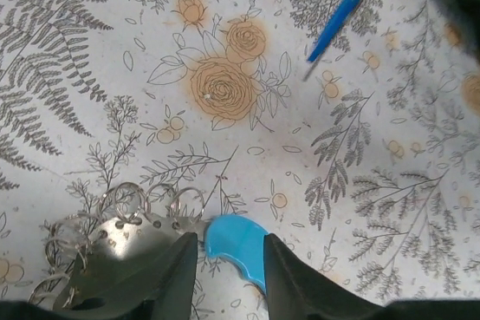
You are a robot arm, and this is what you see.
- Looking at the image, how far left or right of the fingertips is the light-blue curved strap?
- 0.2 centimetres to the right.
- Distance from the jaw tips to the light-blue curved strap along the approach axis?
- 2.0 centimetres.
